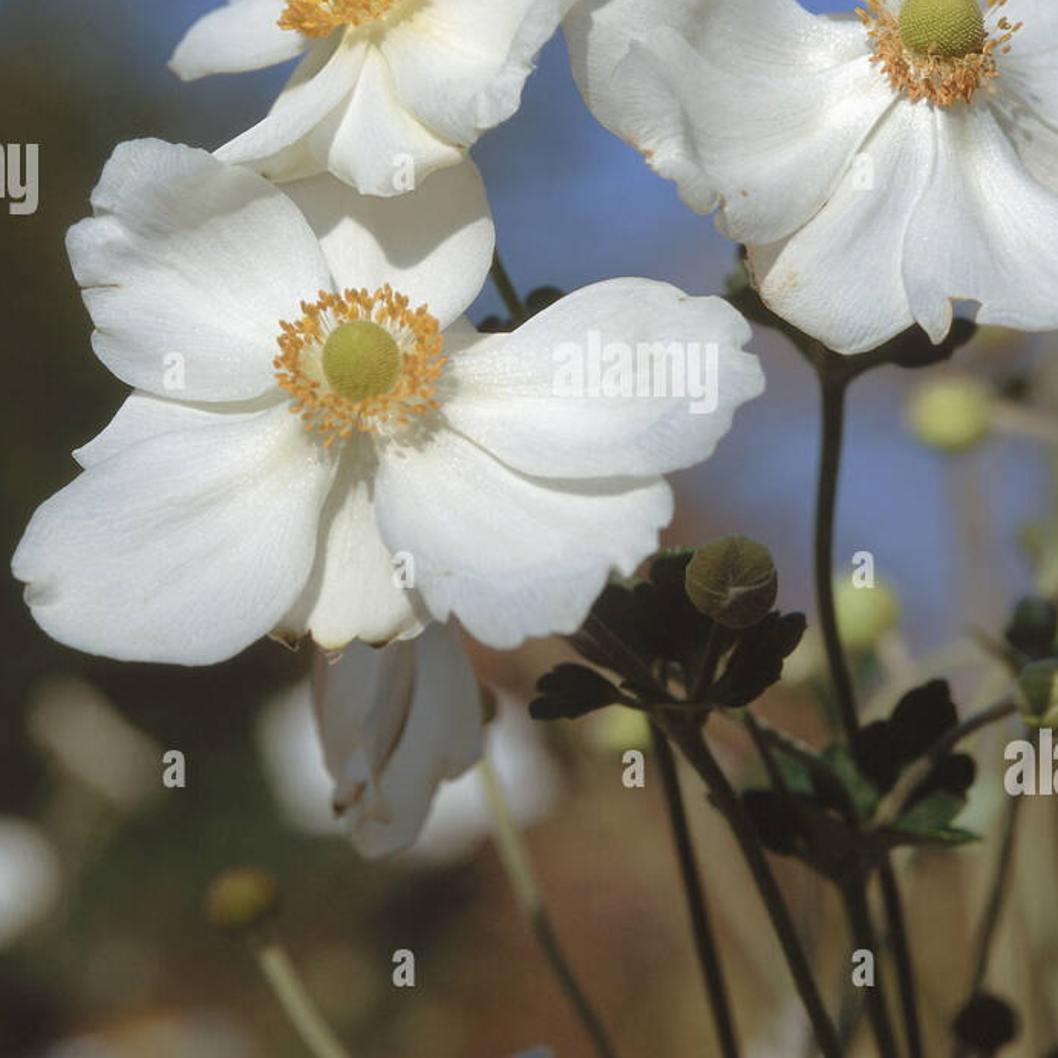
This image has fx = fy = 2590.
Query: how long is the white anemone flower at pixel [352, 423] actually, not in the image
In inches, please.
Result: Best guess, 3 in.
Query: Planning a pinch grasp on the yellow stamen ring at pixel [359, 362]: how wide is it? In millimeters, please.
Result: Maybe 18 mm.
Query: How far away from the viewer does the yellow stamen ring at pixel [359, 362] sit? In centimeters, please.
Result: 27 cm or so.
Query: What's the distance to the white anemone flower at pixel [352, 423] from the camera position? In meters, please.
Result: It's roughly 0.27 m from the lens.
